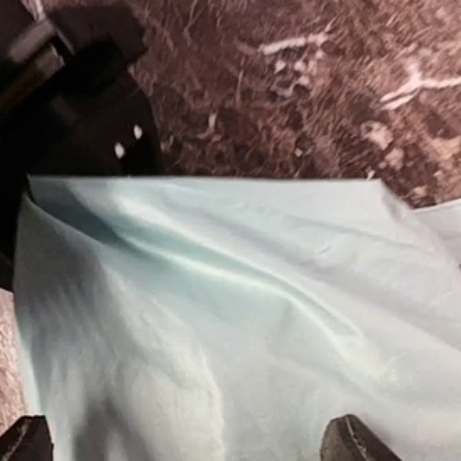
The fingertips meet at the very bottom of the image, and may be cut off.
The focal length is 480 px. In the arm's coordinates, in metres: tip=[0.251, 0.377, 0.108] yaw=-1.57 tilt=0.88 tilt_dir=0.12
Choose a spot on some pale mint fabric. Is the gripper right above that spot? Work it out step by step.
Pale mint fabric: pixel (240, 353)
Spot straight below the gripper: (209, 430)
Error right in the image ~ 0.010 m
Error up in the image ~ 0.024 m
Image right, in the arm's axes = (cos(yaw), sin(yaw)) = (cos(-1.57), sin(-1.57)) = (0.001, -1.000)
Image up, in the arm's axes = (-sin(yaw), cos(yaw)) = (1.000, 0.001)
Move = error right * image right + error up * image up = 0.010 * (0.001, -1.000) + 0.024 * (1.000, 0.001) = (0.024, -0.010) m
New position = tip + move = (0.251, 0.377) + (0.024, -0.010) = (0.275, 0.367) m
Length of the move = sqrt(0.024**2 + (-0.010)**2) = 0.026 m
Lined up (within 0.02 m)? 0.026 >= 0.02, so no
